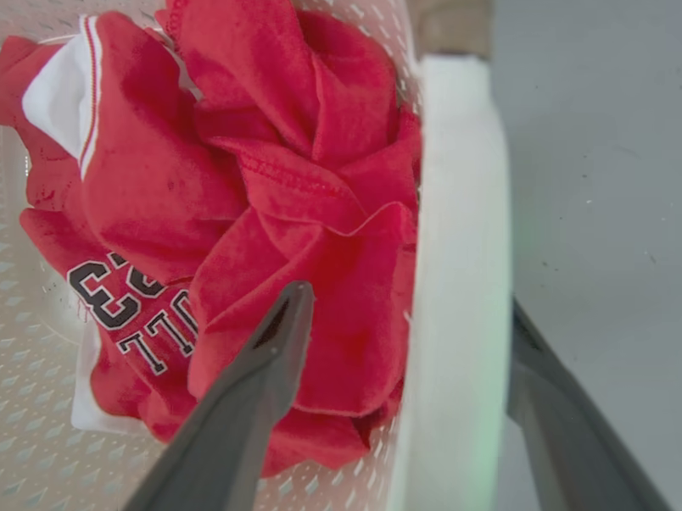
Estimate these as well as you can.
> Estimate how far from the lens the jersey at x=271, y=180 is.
17.6 centimetres
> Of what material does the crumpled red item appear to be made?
It appears to be made of soft fabric.
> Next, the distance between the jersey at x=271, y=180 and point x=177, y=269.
6.5 centimetres
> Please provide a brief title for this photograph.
Laundry Between Gripper Fingers
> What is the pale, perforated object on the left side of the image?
A basket
